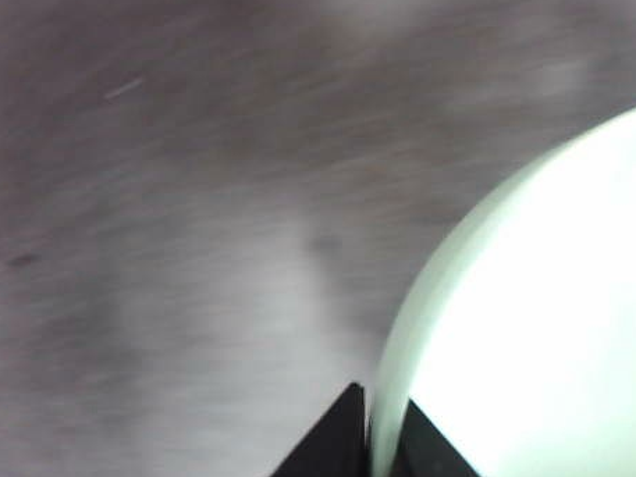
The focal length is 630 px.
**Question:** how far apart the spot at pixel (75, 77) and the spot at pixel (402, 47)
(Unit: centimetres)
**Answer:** About 8.4 centimetres.

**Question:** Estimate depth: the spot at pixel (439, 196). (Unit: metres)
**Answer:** Maybe 0.182 metres.

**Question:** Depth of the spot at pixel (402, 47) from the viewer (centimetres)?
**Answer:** The spot at pixel (402, 47) sits about 17.4 centimetres away.

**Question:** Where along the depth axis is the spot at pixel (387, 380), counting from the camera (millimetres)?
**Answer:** The camera is 107 millimetres from the spot at pixel (387, 380).

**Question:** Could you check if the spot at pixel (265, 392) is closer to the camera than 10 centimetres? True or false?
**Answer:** False.

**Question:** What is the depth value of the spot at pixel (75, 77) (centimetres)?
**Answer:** Roughly 15.9 centimetres from the viewpoint.

